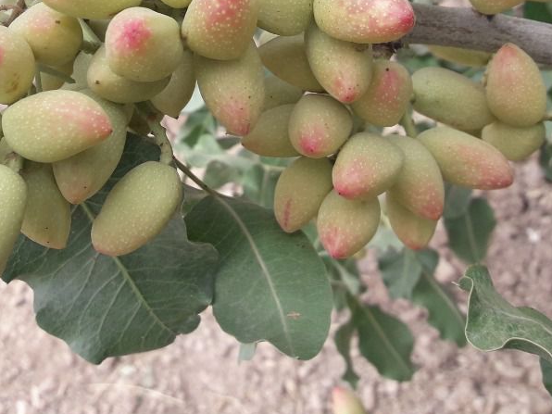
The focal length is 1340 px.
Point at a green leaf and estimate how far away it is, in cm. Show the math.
Location: (117, 282)
Opposite edges: (5, 279), (213, 273)
Apparent span = sqrt((213 - 5)^2 + (279 - 273)^2) = 208 px
Actual span ≈ 4.2 cm
Distance = focal length * actual span / apparent span = 1340 * 4.2 / 208 = 27.1 cm
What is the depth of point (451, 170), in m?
0.261
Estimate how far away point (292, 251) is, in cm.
27.6
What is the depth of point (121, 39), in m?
0.218
